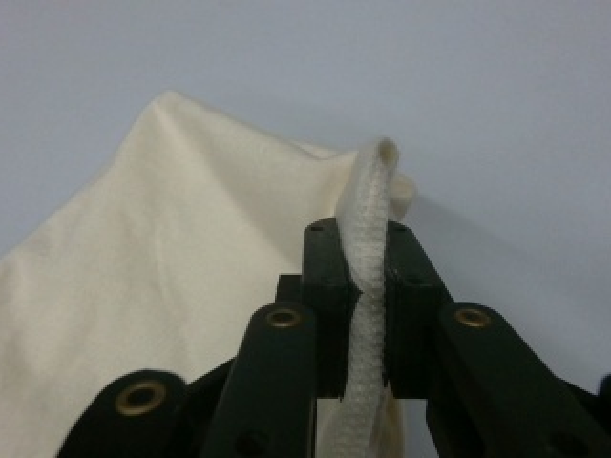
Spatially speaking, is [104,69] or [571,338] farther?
[104,69]

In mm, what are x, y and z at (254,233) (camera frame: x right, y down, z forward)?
(-16, 2, 136)

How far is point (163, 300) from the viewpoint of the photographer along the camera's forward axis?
14.0 centimetres

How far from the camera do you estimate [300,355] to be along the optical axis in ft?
0.21

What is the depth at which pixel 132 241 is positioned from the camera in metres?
0.15

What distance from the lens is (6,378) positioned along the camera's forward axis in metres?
0.13

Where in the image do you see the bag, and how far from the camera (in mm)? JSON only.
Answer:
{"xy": [107, 315], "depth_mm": 139}

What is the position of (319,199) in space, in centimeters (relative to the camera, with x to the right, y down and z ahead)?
(0.5, -0.9, 12.8)

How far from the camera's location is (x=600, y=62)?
167 millimetres

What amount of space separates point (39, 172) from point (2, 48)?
0.09m

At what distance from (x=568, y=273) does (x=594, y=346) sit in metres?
0.02

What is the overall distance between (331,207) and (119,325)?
79 millimetres

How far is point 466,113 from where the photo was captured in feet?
0.53

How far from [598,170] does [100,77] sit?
21.2cm

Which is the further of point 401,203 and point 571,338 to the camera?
point 401,203

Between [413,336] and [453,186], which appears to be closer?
[413,336]

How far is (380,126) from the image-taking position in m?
0.16

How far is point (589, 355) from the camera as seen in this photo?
0.12 m
